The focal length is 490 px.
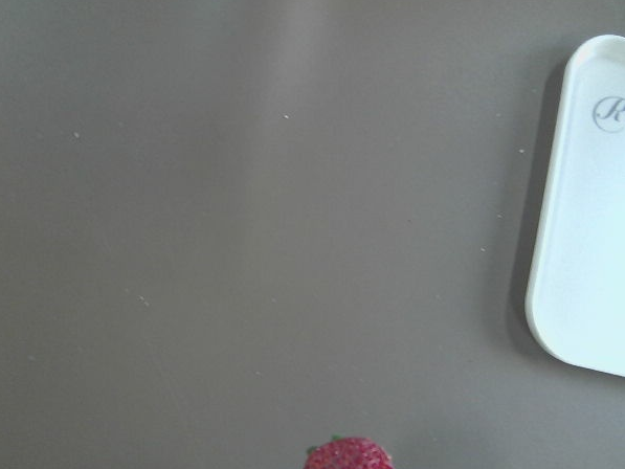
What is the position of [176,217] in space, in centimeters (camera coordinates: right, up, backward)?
(-7.8, 1.0, -27.9)

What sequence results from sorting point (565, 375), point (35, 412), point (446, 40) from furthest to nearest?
1. point (446, 40)
2. point (565, 375)
3. point (35, 412)

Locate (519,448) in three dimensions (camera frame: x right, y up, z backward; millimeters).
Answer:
(124, -128, -290)

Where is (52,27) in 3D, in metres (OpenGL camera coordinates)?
(-0.151, 0.121, -0.284)

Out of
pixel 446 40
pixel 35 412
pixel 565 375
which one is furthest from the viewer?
pixel 446 40

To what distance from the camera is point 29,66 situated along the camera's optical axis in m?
0.28

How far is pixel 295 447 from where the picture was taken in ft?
0.89

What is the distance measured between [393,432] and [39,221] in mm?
232

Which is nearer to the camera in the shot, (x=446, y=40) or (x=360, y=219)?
(x=360, y=219)

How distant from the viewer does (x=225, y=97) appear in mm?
293

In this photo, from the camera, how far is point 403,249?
29.6 cm

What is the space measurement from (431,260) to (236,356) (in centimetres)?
13.0

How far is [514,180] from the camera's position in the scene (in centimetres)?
31.4

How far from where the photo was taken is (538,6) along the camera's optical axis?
0.34 m

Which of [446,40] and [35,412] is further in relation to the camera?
[446,40]

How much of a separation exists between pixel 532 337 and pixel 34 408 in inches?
11.30

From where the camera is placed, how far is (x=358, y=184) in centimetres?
29.8

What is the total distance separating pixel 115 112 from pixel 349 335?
0.19 meters

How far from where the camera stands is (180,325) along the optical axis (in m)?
0.27

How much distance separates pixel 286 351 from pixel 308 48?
18.6 centimetres

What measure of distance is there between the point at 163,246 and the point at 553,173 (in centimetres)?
24.3

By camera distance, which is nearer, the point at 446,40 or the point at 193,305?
the point at 193,305

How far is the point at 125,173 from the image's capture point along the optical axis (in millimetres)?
278
